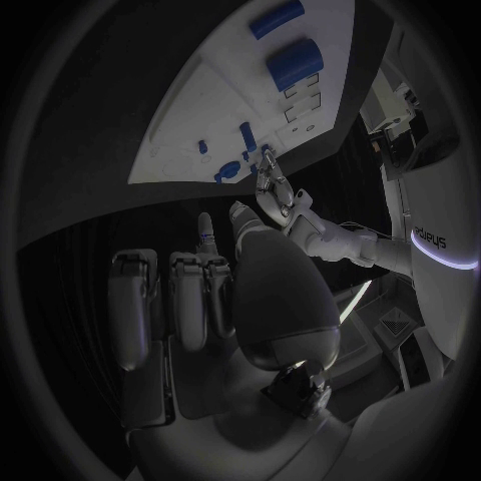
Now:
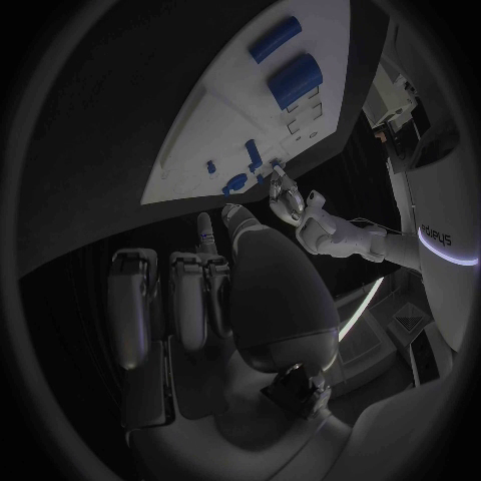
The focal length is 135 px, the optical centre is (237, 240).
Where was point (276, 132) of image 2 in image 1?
[272, 119]
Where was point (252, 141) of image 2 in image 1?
[247, 124]
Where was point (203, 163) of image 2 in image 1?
[195, 143]
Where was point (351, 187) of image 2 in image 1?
[344, 190]
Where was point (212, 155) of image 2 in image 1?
[205, 135]
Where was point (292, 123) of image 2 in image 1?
[289, 110]
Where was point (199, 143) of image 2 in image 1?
[192, 119]
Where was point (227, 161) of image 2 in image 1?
[220, 143]
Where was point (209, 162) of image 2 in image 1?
[201, 142]
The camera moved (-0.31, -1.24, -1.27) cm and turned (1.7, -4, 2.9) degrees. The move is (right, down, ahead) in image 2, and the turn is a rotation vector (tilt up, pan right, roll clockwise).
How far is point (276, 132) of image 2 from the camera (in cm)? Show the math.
Match in image 1: (272, 119)
Lens distortion: too large to triangulate
Depth ≈ 22.8 cm
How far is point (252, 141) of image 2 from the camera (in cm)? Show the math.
Match in image 1: (247, 124)
Lens distortion: too large to triangulate
Depth ≈ 20.0 cm
